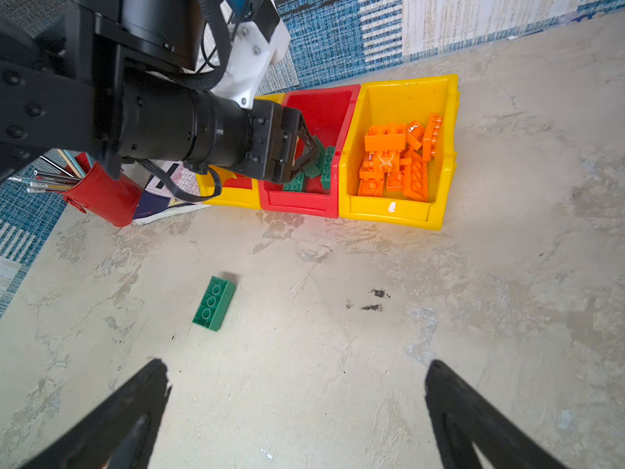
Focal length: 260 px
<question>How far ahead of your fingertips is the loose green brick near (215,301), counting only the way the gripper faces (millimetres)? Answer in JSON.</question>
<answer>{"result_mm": 219}</answer>
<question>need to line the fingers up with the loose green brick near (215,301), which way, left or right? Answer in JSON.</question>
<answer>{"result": "left"}</answer>
